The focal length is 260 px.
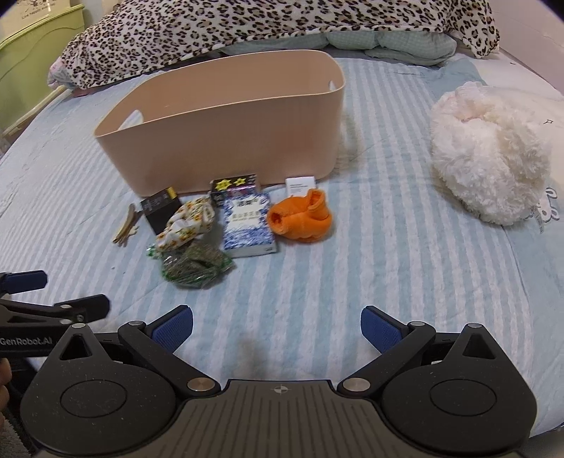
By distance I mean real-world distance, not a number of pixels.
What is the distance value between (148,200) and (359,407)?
0.286 m

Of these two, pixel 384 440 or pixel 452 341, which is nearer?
pixel 384 440

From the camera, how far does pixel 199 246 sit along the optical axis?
227mm

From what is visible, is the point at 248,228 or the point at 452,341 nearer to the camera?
the point at 452,341

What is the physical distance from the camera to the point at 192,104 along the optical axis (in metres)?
0.372

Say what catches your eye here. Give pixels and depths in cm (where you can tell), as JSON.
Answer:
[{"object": "black box", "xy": [159, 208], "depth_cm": 25.6}, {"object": "orange cloth", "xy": [300, 220], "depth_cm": 23.2}, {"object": "green cabinet", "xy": [31, 53]}, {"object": "tan oval bin", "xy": [225, 144], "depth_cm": 23.8}, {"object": "white plush toy", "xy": [490, 155], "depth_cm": 20.1}, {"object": "sunflower scrunchie", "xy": [186, 223], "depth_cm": 22.5}]

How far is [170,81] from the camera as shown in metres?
0.334

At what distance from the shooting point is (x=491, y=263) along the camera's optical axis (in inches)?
8.54

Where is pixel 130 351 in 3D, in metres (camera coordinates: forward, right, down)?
(0.072, -0.049, 0.034)

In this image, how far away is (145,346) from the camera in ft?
0.236

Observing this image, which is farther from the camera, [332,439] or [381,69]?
[381,69]

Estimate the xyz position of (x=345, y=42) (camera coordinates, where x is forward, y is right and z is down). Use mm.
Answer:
(546, 176, -566)

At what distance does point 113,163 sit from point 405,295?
1.117 feet

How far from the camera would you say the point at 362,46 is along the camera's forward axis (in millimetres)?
552

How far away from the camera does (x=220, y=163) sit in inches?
10.24

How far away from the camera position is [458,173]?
219 millimetres

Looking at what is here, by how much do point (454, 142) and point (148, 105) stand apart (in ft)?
1.397

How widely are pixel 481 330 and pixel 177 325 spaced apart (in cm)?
12.8
